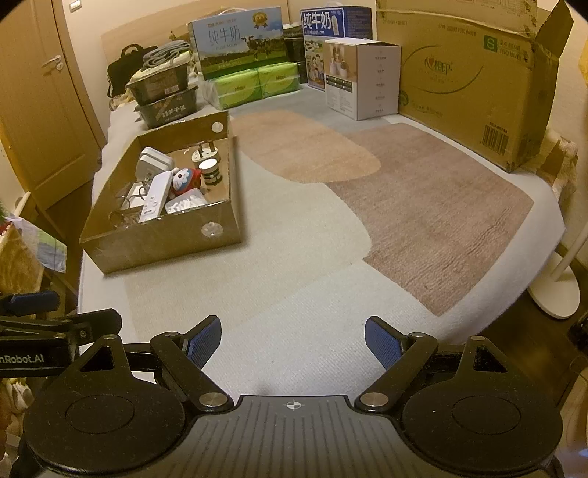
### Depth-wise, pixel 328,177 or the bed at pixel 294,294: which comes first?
the bed at pixel 294,294

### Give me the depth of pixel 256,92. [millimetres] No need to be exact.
703 millimetres

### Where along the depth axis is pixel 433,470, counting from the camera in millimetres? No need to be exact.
33 millimetres

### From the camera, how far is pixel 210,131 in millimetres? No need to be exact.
526 millimetres

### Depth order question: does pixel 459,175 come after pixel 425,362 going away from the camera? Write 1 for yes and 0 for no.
1

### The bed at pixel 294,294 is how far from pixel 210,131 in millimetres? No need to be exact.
432 millimetres

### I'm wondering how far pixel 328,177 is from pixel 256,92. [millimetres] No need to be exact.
489 millimetres

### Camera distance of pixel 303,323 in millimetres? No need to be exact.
253 millimetres

